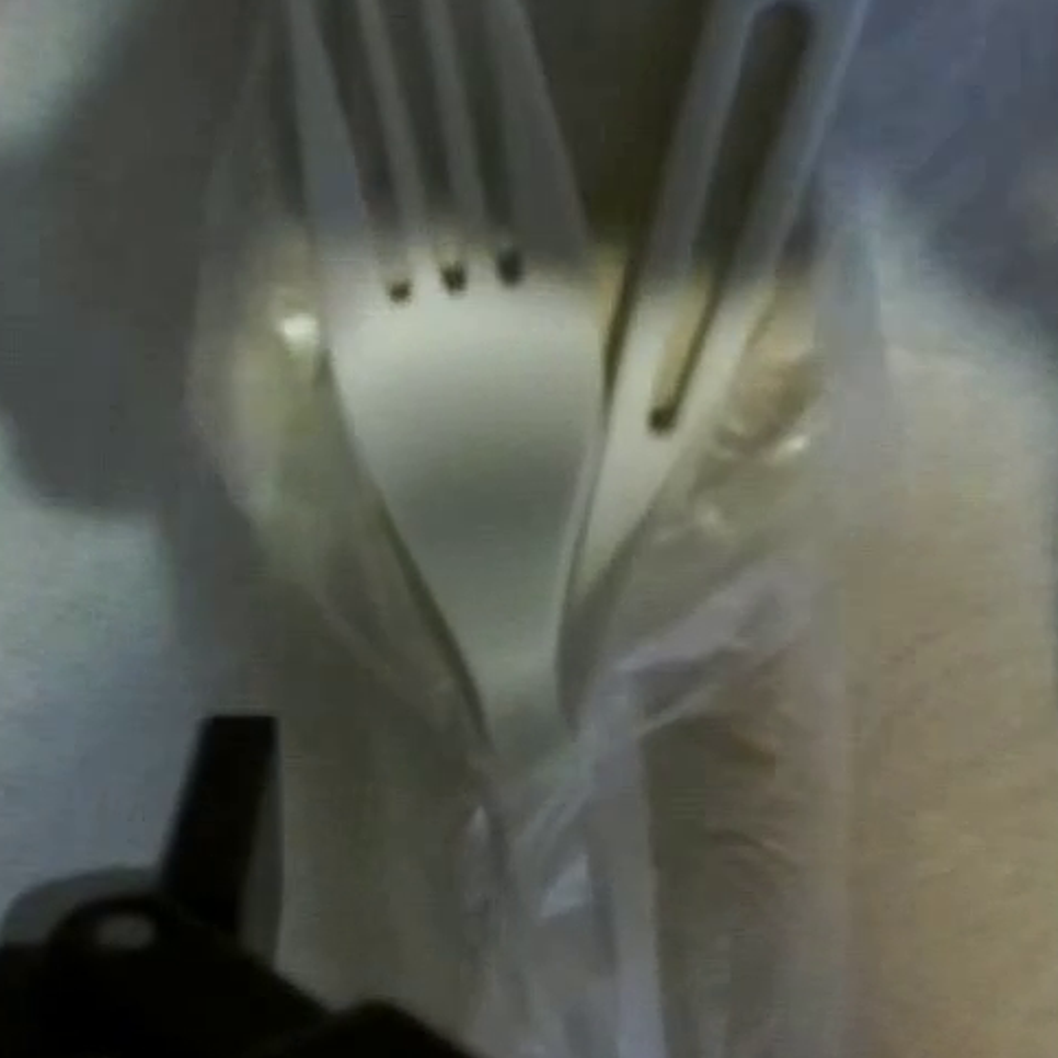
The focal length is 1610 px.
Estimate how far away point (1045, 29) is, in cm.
13.9
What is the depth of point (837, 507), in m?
0.153
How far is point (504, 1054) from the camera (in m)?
0.176
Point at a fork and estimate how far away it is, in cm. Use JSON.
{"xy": [463, 316], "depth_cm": 14.4}
